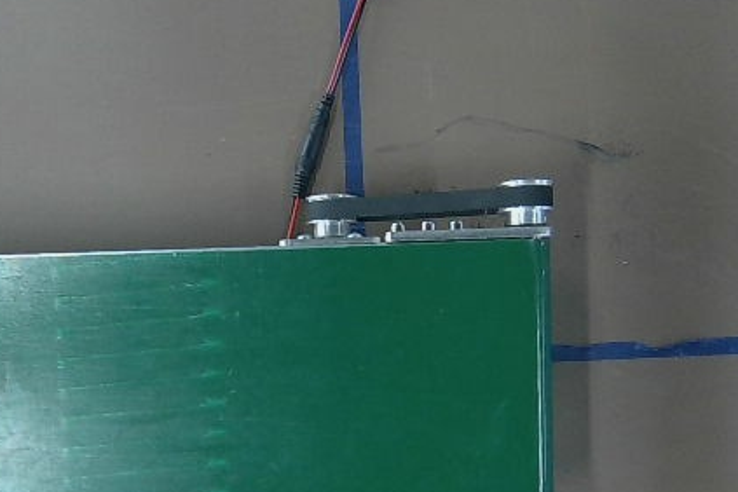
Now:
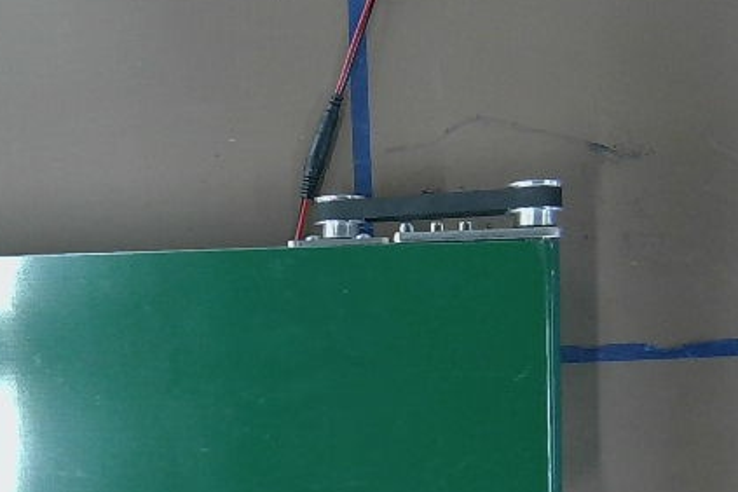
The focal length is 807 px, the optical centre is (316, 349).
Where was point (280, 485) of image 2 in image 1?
[271, 485]
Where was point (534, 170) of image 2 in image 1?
[525, 169]
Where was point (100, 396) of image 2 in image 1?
[91, 396]
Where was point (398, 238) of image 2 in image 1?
[389, 237]
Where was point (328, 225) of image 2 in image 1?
[320, 225]
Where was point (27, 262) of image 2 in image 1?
[17, 261]
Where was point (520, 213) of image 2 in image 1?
[511, 212]
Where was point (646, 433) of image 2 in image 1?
[637, 431]
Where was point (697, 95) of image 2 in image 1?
[686, 94]
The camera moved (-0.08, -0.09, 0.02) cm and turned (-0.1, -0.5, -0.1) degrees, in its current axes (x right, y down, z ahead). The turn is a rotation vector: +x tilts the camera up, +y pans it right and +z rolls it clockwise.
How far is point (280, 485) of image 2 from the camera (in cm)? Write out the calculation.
Same point in image 1: (271, 485)
Lens distortion: small
Corrected for the turn = (271, 485) rotated by (0.1, 0.5, 0.1) degrees = (278, 483)
Disparity in x = 278 − 280 = -2 px, too small to triangulate
Estimated depth ≈ 39.7 cm
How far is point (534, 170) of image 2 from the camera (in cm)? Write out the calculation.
Same point in image 1: (525, 169)
Lens distortion: small
Corrected for the turn = (525, 169) rotated by (0.1, 0.5, 0.1) degrees = (533, 167)
Disparity in y = 167 − 170 = -3 px, too small to triangulate
Estimated depth ≈ 45.3 cm
